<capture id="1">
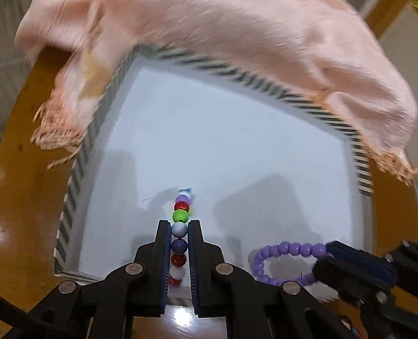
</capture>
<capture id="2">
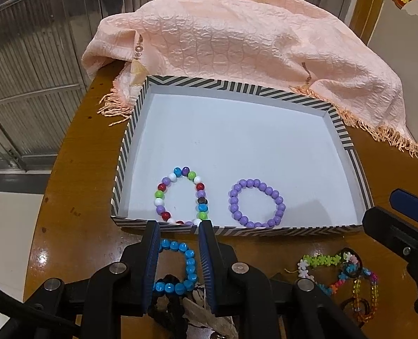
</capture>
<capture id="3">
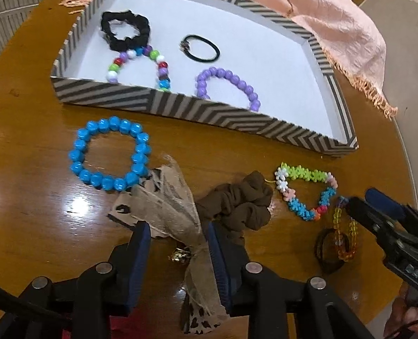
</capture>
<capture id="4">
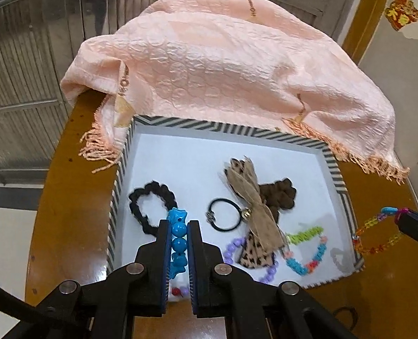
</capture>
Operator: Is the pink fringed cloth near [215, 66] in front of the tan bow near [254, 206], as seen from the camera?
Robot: nope
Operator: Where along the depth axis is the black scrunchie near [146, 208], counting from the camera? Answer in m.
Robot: 0.248 m
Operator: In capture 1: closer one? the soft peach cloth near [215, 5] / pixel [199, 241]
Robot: pixel [199, 241]
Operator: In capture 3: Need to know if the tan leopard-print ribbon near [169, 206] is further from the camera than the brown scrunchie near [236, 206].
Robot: nope
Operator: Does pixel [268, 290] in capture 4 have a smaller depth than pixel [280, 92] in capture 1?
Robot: yep
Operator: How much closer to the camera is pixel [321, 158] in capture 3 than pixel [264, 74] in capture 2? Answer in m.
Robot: 0.150 m
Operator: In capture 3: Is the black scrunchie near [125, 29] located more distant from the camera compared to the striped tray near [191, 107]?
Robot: yep
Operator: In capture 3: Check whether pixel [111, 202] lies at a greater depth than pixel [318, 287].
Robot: yep
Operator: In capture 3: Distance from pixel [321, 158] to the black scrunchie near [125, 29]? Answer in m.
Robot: 0.275 m
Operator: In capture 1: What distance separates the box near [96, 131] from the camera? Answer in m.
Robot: 0.155 m
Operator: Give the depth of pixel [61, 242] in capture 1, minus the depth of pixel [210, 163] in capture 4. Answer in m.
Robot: -0.190 m
